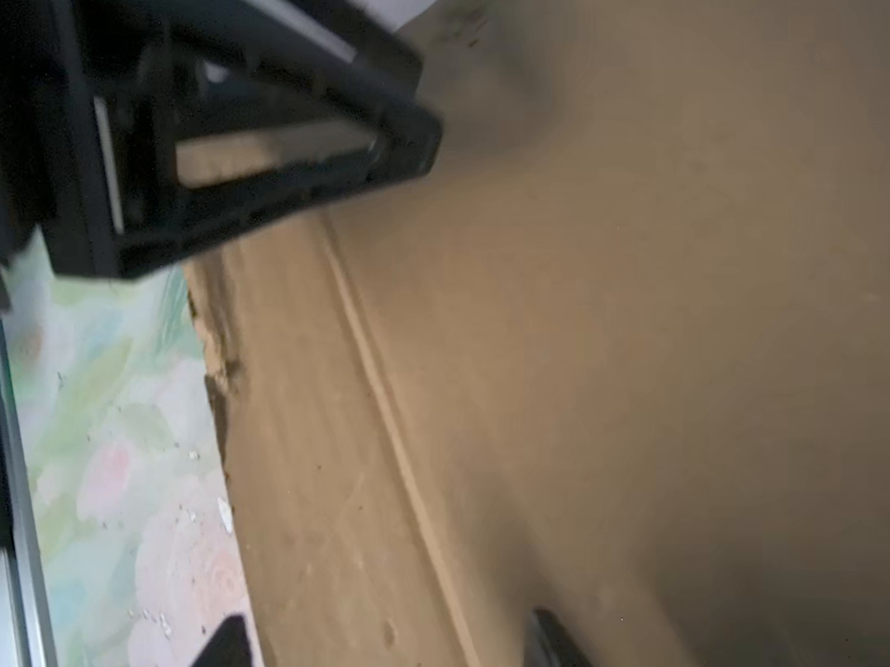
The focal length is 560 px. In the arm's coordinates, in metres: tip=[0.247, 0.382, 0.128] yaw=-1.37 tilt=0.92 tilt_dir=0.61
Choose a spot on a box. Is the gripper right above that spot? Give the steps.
Box: pixel (721, 376)
Going straight down, the gripper lands at: (464, 613)
Offset right in the image ≈ 0.063 m
Offset up in the image ≈ 0.047 m
Image right, in the arm's axes = (cos(yaw), sin(yaw)) = (cos(-1.37), sin(-1.37)) = (0.199, -0.980)
Image up, in the arm's axes = (-sin(yaw), cos(yaw)) = (0.980, 0.199)
Move = offset right * image right + offset up * image up = 0.063 * (0.199, -0.980) + 0.047 * (0.980, 0.199) = (0.059, -0.052) m
Goal = tip + move = (0.247, 0.382) + (0.059, -0.052) = (0.306, 0.330) m
Distance to move = sqrt(0.059^2 + (-0.052)^2) = 0.079 m
Lined up (within 0.02 m)? 0.079 >= 0.02, so no
